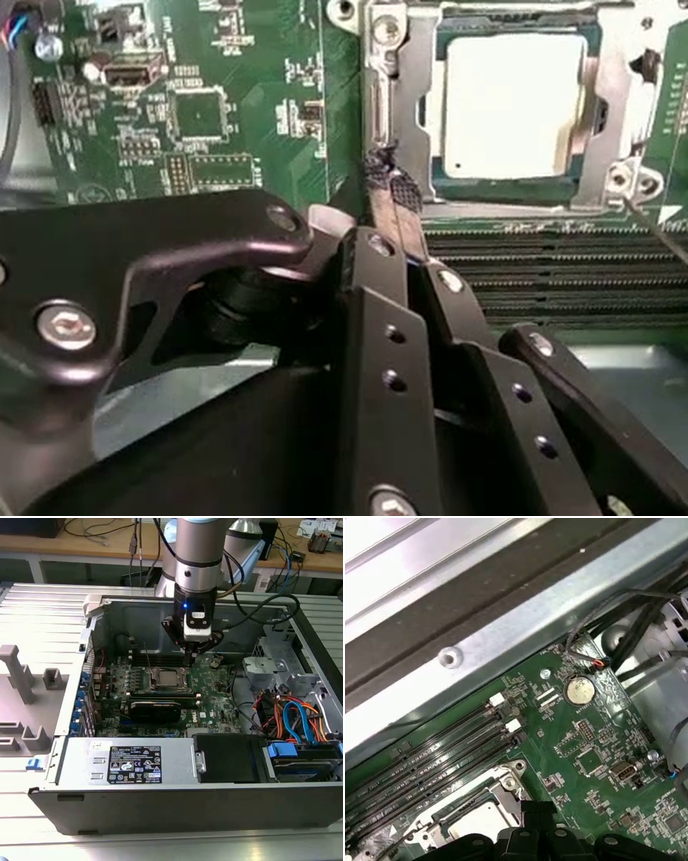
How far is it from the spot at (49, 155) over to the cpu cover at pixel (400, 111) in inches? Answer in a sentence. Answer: The actual distance between the spot at (49, 155) and the cpu cover at pixel (400, 111) is close to 4.5 inches.
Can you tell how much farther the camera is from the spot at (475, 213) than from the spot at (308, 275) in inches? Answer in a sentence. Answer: The spot at (475, 213) is more remote from the camera than the spot at (308, 275) by 3.8 inches.
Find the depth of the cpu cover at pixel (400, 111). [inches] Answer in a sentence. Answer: The camera is separated from the cpu cover at pixel (400, 111) by 7.4 inches.
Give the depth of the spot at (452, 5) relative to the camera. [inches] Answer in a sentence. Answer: The spot at (452, 5) has a depth from the camera of 6.9 inches.
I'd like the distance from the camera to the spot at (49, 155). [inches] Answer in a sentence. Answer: The spot at (49, 155) lies at roughly 8.1 inches from the camera.
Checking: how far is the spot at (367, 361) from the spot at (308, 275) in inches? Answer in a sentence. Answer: The spot at (308, 275) lies at a distance from the spot at (367, 361) of about 1.2 inches.
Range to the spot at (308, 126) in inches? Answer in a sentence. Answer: The camera is separated from the spot at (308, 126) by 7.8 inches.
